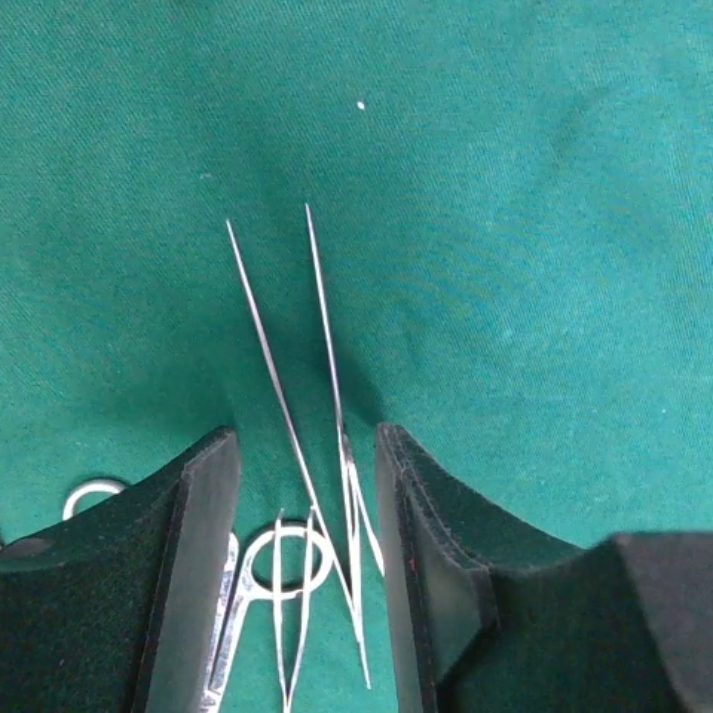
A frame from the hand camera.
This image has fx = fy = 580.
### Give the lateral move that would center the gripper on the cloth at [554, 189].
5.9 cm right, roughly.

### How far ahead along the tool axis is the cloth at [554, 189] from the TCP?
3.5 cm along the approach axis.

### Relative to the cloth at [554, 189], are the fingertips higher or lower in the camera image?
In the camera image, the fingertips appear lower than the cloth at [554, 189].

